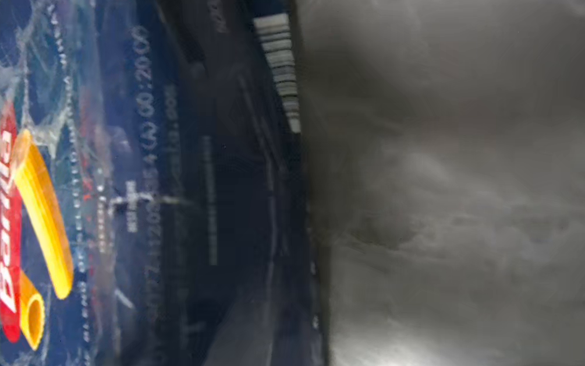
i need the depth for the spot at [216, 76]
A rough figure will do. Answer: 91 millimeters.
Given the spot at [574, 156] and the spot at [41, 256], return the one farther from the camera. Answer: The spot at [41, 256] is more distant.
need distance the spot at [7, 60] to the spot at [94, 230]
A rough figure will do. Answer: Just about 82 millimeters.
camera distance: the spot at [7, 60] less than the spot at [545, 282]? Yes or no? Answer: no
Measure the straight-line distance from the spot at [574, 156] to the spot at [541, 9]. A rough figure will do. Answer: I get 29 millimeters.
What is the true 3D distance from the spot at [545, 282] to the spot at [41, 256]? A rough figure will do. Answer: Around 135 millimeters.
How far does the spot at [541, 9] lie from the point of view of this shot? A rough figure will do. Answer: The spot at [541, 9] sits about 89 millimeters away.
Estimate depth: the spot at [94, 230]. A rough figure will do. Answer: Estimated at 83 millimeters.
